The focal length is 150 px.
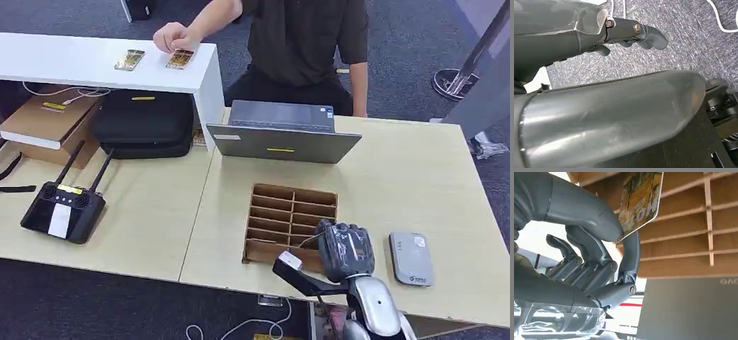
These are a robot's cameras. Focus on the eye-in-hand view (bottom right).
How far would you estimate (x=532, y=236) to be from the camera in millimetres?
406

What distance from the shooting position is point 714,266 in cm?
17.7

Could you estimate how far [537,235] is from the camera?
39.9cm

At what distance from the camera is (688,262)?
19.0 cm

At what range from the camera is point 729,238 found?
154 mm

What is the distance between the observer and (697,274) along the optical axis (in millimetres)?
180

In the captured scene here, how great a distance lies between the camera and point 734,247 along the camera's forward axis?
14.7 cm

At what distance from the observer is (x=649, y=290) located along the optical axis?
0.325 metres

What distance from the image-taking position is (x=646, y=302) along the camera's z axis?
316 millimetres
